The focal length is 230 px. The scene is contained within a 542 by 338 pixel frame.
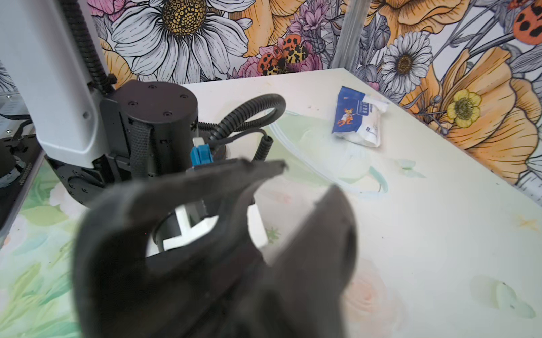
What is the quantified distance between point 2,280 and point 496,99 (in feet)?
2.39

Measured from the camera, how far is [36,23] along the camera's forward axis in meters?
0.14

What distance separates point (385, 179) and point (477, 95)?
0.820 feet

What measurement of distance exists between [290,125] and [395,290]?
30.5 cm

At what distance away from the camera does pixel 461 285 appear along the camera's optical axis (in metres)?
0.26

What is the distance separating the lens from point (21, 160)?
29.5 centimetres

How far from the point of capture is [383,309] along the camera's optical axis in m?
0.23

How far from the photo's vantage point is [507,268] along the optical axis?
283 mm

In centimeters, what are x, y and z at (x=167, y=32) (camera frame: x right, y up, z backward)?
(-23.8, 28.9, -51.9)

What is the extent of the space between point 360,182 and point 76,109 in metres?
0.35

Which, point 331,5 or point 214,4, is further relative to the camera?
point 331,5

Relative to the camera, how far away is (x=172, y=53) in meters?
0.55

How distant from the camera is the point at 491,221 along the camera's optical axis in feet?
1.09

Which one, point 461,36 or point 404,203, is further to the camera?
point 461,36

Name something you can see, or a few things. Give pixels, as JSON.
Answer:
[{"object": "black U-shaped microphone clip", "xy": [209, 221]}]

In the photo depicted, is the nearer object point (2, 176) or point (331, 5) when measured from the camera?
point (2, 176)

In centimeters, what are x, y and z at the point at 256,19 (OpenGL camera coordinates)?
(-4.0, 33.5, -57.9)

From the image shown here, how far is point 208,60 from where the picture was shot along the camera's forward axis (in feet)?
1.93
